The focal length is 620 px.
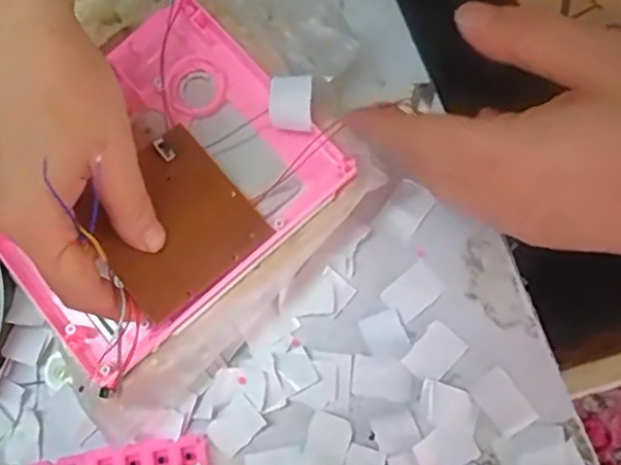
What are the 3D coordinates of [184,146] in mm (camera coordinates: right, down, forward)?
(-64, -43, 304)

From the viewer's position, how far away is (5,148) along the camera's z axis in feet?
0.710

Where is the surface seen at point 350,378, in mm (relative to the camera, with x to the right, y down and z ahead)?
(19, 74, 321)

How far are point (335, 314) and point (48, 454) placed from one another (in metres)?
0.170

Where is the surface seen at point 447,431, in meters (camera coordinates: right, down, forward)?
(0.065, 0.097, 0.313)

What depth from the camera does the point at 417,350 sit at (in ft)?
1.054

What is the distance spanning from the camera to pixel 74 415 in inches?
12.53

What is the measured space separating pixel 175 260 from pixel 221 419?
0.296ft

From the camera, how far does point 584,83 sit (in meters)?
0.216

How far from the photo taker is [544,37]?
0.227 m

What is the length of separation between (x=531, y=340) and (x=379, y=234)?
0.091 m

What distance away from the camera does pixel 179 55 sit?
323mm

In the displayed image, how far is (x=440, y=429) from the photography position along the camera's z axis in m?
0.313

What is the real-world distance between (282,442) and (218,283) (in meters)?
0.091

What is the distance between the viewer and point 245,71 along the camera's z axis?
0.322 m

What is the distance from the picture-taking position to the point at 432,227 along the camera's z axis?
0.337 m

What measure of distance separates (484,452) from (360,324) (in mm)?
83

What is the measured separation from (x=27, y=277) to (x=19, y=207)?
90 mm
